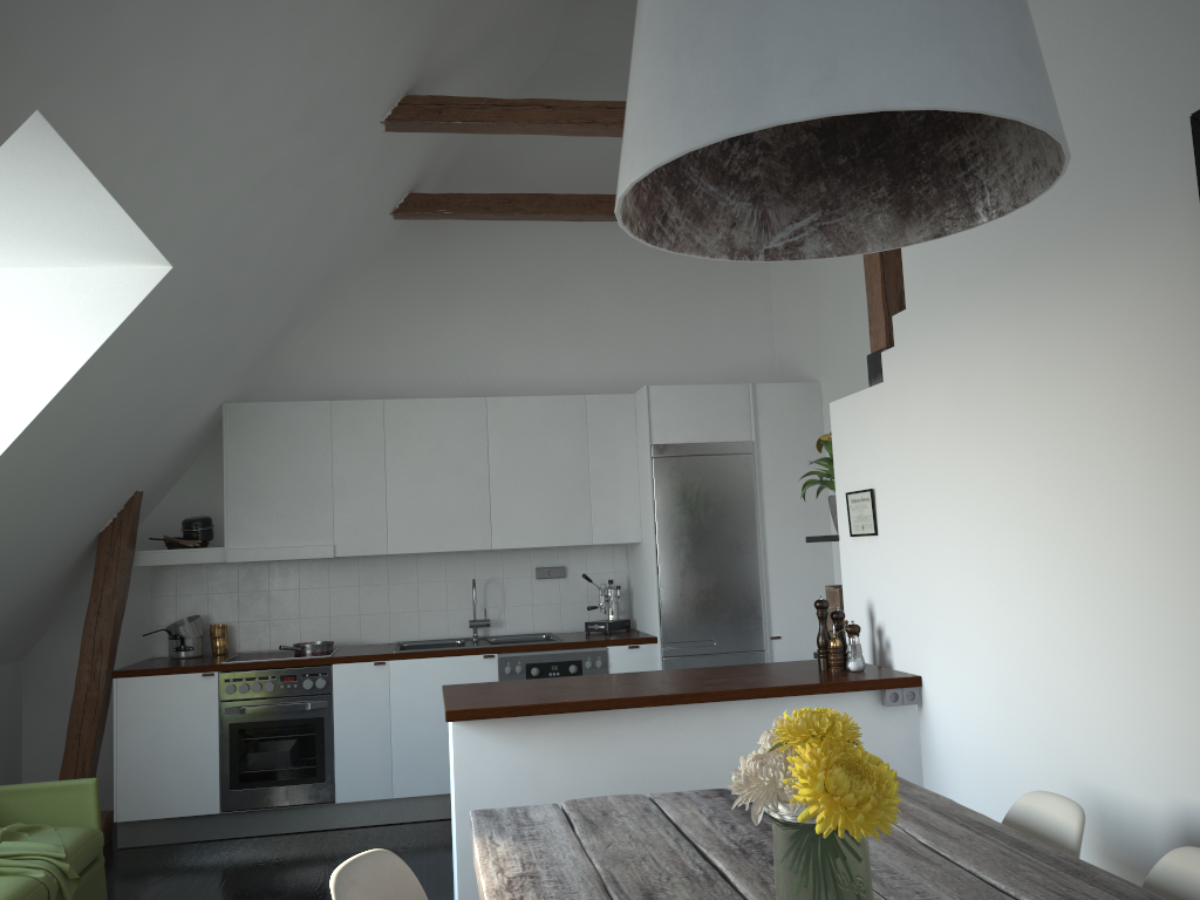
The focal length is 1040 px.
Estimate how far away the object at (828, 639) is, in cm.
405.4
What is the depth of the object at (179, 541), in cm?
598.7
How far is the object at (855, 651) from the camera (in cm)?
392.9
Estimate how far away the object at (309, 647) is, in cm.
597.4
